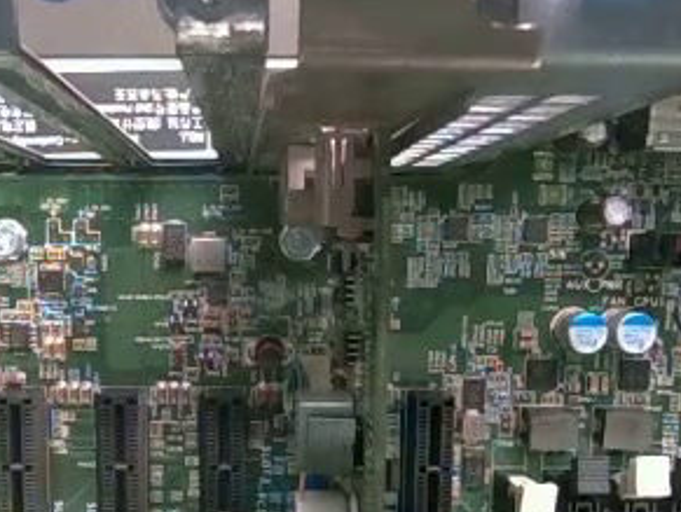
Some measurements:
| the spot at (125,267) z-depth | 18 cm |
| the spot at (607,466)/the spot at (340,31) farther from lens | the spot at (607,466) |
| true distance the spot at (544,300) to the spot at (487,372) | 2 cm |
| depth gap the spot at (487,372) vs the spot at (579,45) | 11 cm |
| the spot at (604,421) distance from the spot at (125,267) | 10 cm |
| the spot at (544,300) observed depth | 19 cm |
